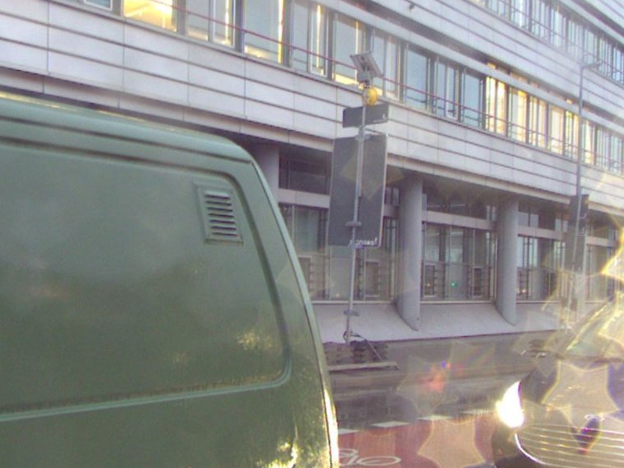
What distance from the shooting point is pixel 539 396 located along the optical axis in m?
5.65

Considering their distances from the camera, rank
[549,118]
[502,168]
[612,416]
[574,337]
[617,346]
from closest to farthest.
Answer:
[612,416]
[574,337]
[617,346]
[502,168]
[549,118]

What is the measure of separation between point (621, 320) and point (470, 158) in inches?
622

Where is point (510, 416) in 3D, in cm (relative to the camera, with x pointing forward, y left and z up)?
(580, -132, -120)

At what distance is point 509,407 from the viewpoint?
5.88m

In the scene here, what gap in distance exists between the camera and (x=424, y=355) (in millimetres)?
18565

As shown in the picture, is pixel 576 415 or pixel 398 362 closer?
pixel 576 415

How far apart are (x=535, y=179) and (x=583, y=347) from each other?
2031 centimetres

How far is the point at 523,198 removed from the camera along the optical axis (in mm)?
27075

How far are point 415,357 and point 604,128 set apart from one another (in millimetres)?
17061

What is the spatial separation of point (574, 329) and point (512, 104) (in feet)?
65.6

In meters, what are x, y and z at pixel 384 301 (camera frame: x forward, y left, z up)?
(21.83, -1.80, -1.71)

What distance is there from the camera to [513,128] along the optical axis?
25.7 meters

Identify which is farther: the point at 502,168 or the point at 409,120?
the point at 502,168

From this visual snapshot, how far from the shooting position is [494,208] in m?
27.1

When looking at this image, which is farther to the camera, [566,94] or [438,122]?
[566,94]

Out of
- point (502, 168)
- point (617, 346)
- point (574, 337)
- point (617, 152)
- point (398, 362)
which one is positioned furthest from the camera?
point (617, 152)

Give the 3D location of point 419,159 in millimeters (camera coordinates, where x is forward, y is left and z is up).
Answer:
(21249, -2552, 1749)

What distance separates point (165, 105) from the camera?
188 centimetres

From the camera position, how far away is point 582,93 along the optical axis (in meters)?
30.2

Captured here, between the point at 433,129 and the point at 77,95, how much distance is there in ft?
66.6

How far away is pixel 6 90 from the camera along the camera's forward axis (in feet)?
5.35

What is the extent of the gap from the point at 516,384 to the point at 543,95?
23.0 metres
